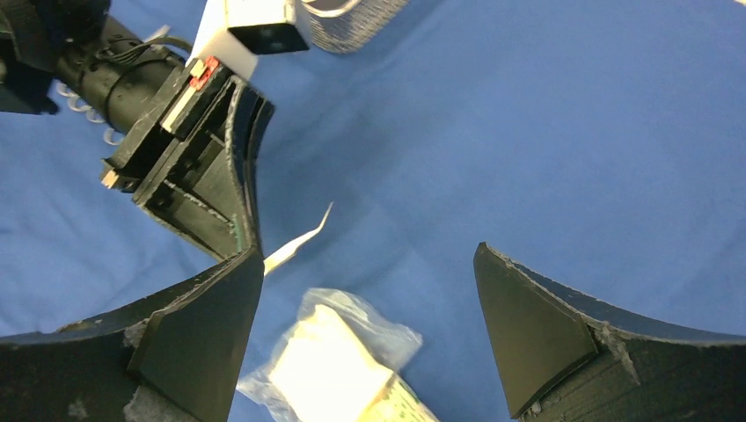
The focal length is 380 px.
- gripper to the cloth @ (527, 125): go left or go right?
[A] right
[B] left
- A
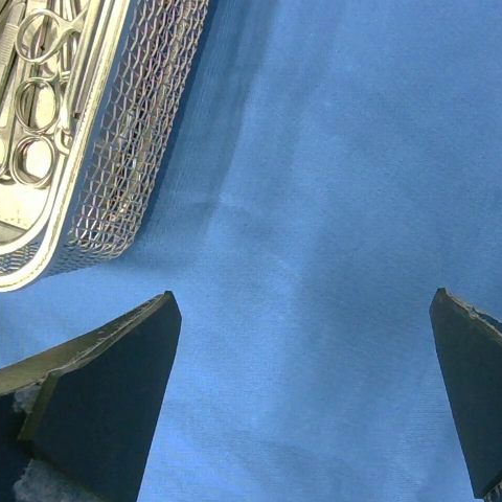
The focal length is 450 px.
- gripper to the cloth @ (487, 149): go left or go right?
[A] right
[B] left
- A
